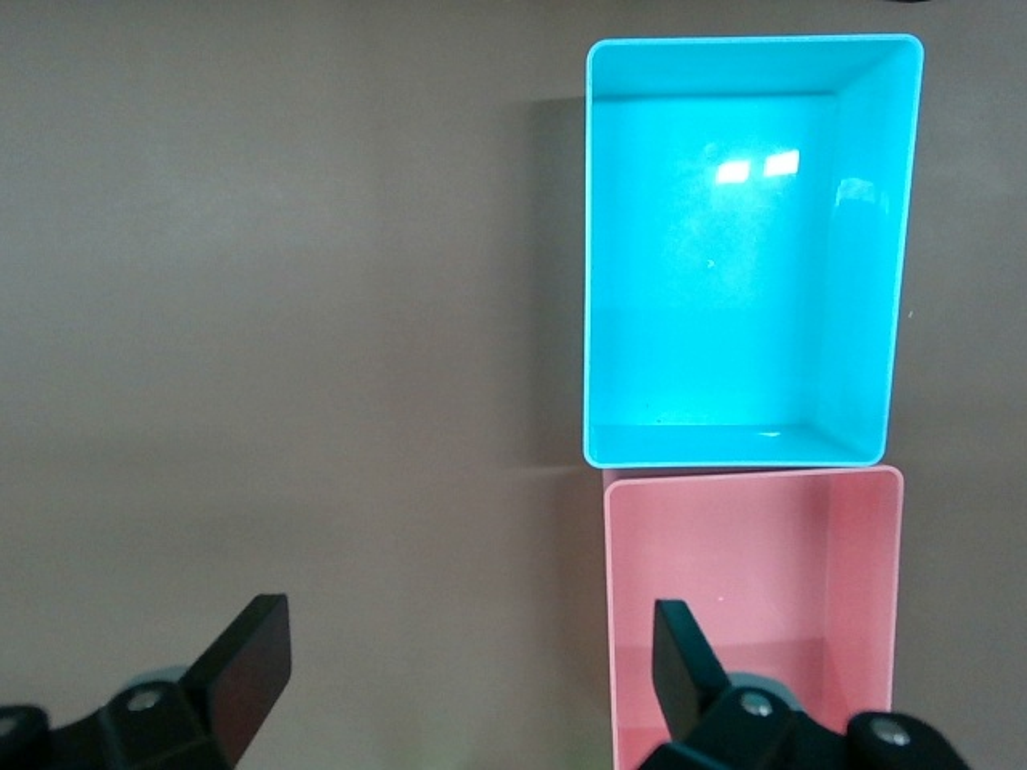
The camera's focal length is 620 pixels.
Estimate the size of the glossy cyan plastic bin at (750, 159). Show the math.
Physical size ≈ 32.2 cm
Edges: (752, 465), (754, 38)
Size in the image = √((754 - 752)² + (465 - 38)²) = 427 px
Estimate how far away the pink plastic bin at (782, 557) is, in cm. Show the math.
Physical size ≈ 25.6 cm
Edges: (608, 623), (894, 613)
Size in the image = √((894 - 608)² + (623 - 613)²) = 286 px
Depth = focal length × physical size / size in the image = 620 × 25.6 / 286 = 55.5 cm
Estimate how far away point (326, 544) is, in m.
0.623
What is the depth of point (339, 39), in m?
0.535
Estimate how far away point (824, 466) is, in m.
0.500
